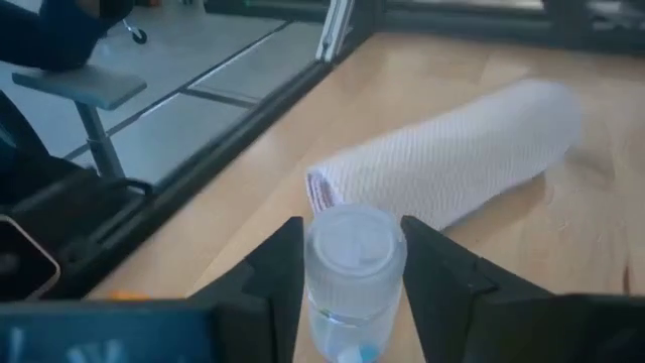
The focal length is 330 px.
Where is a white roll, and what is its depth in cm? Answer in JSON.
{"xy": [428, 170], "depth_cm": 14.8}
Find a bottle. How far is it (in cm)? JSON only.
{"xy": [355, 241], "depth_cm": 9.3}
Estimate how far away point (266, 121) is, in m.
0.27
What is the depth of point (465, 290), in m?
0.06
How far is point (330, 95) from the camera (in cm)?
29.8
